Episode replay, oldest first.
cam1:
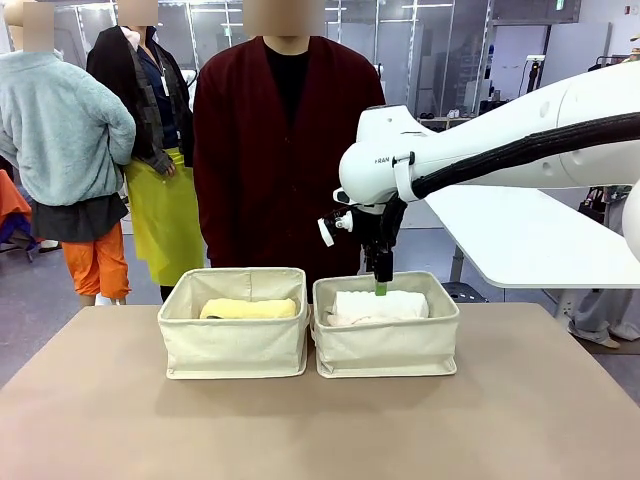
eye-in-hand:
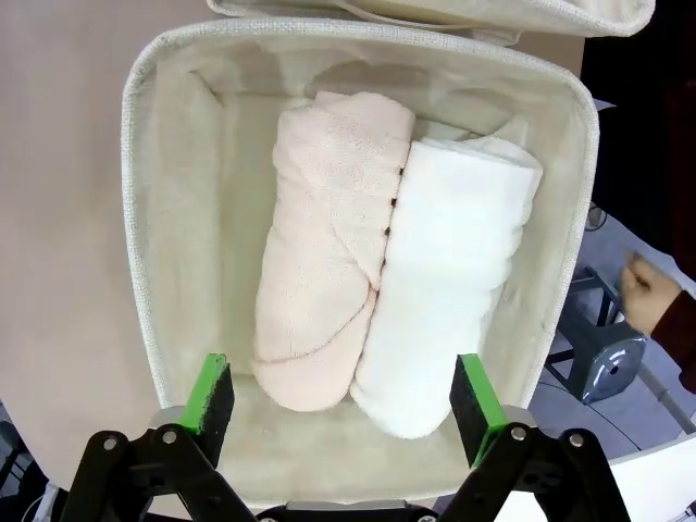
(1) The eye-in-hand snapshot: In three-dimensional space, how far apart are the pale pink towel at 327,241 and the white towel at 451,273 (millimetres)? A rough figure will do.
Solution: Roughly 73 millimeters.
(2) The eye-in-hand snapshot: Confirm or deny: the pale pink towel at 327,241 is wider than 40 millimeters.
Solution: Yes.
